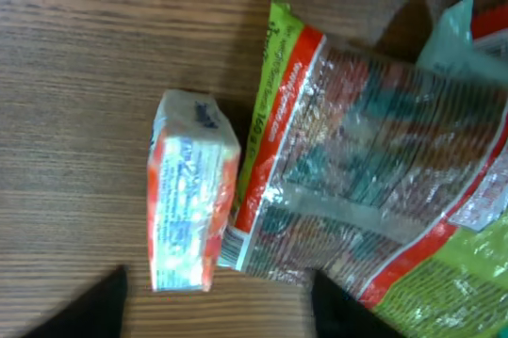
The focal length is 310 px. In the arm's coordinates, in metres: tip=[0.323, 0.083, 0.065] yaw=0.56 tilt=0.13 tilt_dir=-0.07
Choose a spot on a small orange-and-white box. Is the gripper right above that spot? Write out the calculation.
Small orange-and-white box: pixel (191, 215)
Where the gripper would land: (212, 231)
Error right in the picture ≈ -0.006 m
Error up in the picture ≈ 0.009 m
Picture right, in the arm's axes = (cos(yaw), sin(yaw)) = (cos(0.56), sin(0.56)) = (0.847, 0.531)
Picture up, in the arm's axes = (-sin(yaw), cos(yaw)) = (-0.531, 0.847)
Move = error right × picture right + error up × picture up = -0.006 × (0.847, 0.531) + 0.009 × (-0.531, 0.847) = (-0.010, 0.004) m
New position = tip + move = (0.323, 0.083) + (-0.010, 0.004) = (0.313, 0.087) m
Length of the move = √((-0.010)² + 0.004²) = 0.011 m
Lined up (within 0.02 m)? 0.011 < 0.02, so yes
